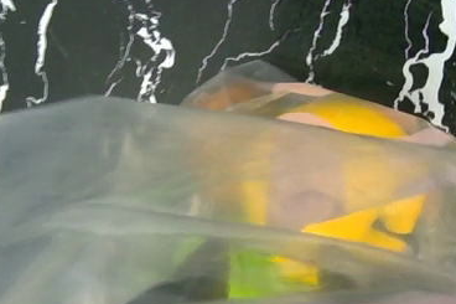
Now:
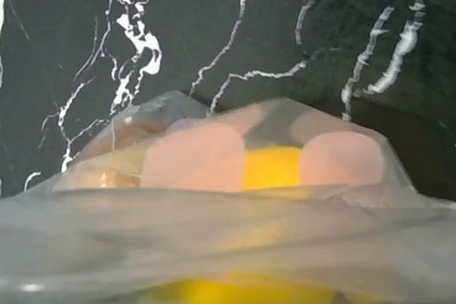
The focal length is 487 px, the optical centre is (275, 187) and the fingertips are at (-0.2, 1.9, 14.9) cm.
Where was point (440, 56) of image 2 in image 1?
[367, 24]
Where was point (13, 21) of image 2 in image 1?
[53, 45]
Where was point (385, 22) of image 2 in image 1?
[328, 7]
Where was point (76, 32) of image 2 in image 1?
[105, 46]
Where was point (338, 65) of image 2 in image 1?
[301, 39]
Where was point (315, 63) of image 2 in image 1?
[285, 41]
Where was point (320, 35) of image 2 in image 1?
[286, 21]
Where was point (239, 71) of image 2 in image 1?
[233, 55]
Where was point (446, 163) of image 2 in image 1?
[382, 94]
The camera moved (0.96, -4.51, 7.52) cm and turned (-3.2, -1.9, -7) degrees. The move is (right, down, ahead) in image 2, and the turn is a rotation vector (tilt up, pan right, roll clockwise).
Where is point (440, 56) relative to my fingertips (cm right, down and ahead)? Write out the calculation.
Same point in image 1: (367, 24)
Lens distortion: small
With the camera's turn undone = (367, 24) rotated by (3.2, 1.9, 7) degrees = (407, 6)
Shift in y = 6 - 56 = -50 px
Pixels from centre = 6 - 187 = -181 px
Depth = (focal length * move down - pixels from centre * move ahead) / shift = (487 * (-4.51) - (-181) * 7.52) / (-50) = (-2196.37 - (-1361.12)) / (-50) = -835.25 / (-50) = 16.7 cm
Right of the camera = (x - centre x) * depth / focal length = (440 - 275) * 16.7 / 487 = 5.7 cm
Down from the camera = (y - centre y) * depth / focal length = (56 - 187) * 16.7 / 487 = -4.5 cm
From the fingertips = (right, down, depth) - fingertips = (5.7, -4.5, 16.7) - (-0.2, 1.9, 14.9) = (5.9, -6.4, 1.8) cm
If I closed now, would that point be between the fingertips? no
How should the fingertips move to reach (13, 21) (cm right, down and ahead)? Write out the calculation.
Same point in image 1: (53, 45)
Lens distortion: small
With the camera's turn undone = (53, 45) rotated by (3.2, 1.9, 7) degrees = (89, -8)
Shift in x = 89 - 13 = 76 px
Pixels from centre = 89 - 275 = -186 px
Depth = (focal length * move right - pixels from centre * move ahead) / shift = (487 * 0.96 - (-186) * 7.52) / 76 = (467.52 - (-1398.72)) / 76 = 1866.24 / 76 = 24.6 cm
Right of the camera: about -13.4 cm
Down from the camera: about -8.5 cm
From the fingertips = (right, down, depth) - fingertips = (-13.4, -8.5, 24.6) - (-0.2, 1.9, 14.9) = (-13.2, -10.4, 9.7) cm
If I closed now, would that point be between the fingertips? no
